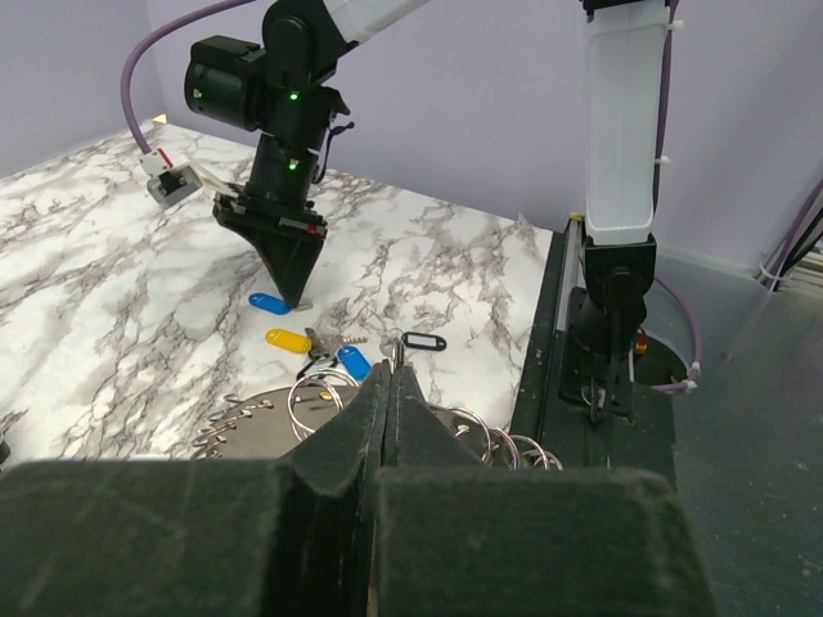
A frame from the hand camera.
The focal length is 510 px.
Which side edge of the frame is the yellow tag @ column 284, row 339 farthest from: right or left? Right
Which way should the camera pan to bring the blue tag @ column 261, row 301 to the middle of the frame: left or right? Left
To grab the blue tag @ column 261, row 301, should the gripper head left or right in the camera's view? Left
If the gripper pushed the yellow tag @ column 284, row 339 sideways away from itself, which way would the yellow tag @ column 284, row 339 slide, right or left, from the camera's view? Left
